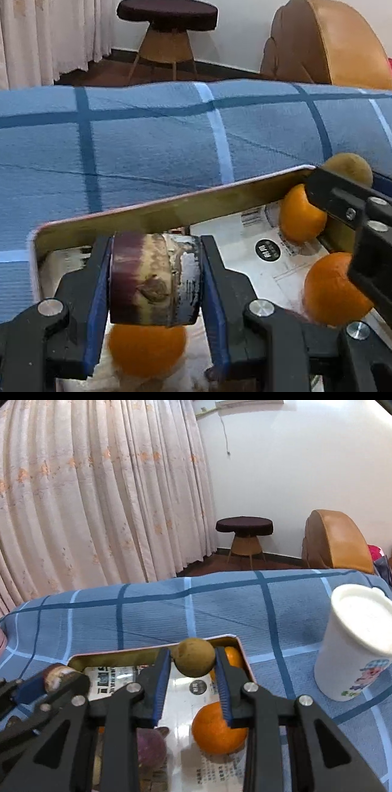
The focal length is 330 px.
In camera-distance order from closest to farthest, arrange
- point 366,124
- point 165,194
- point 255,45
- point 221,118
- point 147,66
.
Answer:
point 165,194
point 221,118
point 366,124
point 147,66
point 255,45

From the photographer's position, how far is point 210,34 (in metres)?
2.230

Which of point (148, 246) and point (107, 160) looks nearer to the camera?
point (148, 246)

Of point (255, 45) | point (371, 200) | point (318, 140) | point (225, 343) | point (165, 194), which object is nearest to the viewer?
point (225, 343)

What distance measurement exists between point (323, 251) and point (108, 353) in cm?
16.3

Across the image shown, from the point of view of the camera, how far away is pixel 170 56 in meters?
1.867

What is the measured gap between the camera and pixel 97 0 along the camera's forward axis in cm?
185.0

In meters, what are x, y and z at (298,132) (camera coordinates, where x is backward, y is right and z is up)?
(-0.281, 0.093, 0.055)

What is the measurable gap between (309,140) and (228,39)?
7.379 ft

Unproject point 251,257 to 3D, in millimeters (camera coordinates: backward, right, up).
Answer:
(-220, 38, -42)

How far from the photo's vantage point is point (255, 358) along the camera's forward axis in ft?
0.227

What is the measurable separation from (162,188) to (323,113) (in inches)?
6.82

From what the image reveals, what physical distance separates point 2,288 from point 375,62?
1234 mm

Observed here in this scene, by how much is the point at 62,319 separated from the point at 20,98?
213mm

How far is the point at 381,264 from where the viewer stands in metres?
0.076

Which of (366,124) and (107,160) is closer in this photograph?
(107,160)

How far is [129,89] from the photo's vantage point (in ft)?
0.863

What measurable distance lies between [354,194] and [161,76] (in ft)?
6.768

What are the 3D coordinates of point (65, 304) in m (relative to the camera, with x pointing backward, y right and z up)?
(-0.076, -0.032, -0.028)

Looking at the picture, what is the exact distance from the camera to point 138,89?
0.881 ft

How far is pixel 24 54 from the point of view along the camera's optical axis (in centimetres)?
135.3

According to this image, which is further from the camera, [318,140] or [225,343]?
[318,140]

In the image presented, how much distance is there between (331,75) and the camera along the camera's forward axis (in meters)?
0.966
